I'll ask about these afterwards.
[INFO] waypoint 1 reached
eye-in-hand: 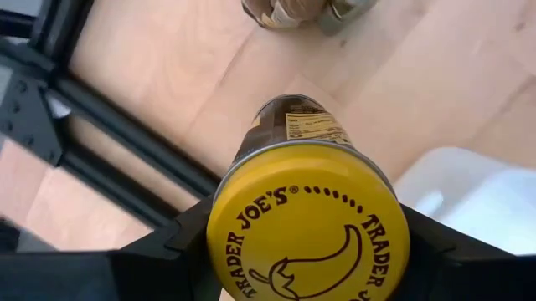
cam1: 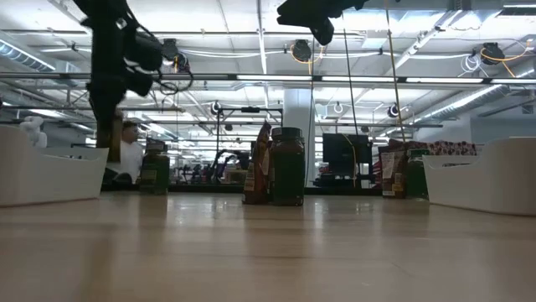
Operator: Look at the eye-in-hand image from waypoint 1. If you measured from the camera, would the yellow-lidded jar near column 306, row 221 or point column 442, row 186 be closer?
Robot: the yellow-lidded jar near column 306, row 221
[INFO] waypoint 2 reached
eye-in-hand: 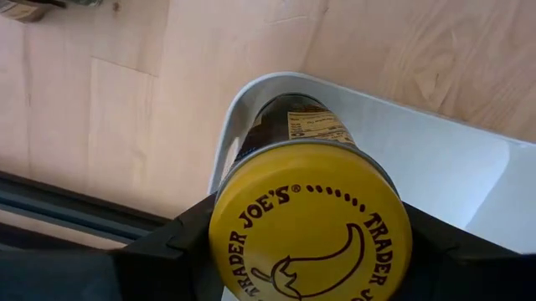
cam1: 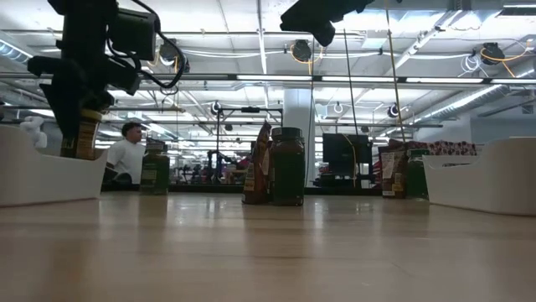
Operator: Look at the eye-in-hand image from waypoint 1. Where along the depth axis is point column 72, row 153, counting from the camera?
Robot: 23.1 cm
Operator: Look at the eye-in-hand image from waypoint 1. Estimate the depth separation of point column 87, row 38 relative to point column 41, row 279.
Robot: 18.5 cm
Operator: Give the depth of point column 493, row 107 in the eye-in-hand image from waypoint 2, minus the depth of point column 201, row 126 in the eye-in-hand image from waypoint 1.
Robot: -5.5 cm
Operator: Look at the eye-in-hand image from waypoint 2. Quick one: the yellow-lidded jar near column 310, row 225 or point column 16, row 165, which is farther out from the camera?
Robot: point column 16, row 165
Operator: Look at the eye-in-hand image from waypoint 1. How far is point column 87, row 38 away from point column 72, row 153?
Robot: 9.8 cm
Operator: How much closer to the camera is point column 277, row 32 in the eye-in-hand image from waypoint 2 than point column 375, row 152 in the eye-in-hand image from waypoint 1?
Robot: 5.3 cm
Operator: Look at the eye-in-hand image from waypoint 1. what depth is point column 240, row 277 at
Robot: 6.6 cm
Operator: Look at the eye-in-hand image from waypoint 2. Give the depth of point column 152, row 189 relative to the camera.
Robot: 21.6 cm
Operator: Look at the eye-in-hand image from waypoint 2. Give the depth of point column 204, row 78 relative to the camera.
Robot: 18.2 cm
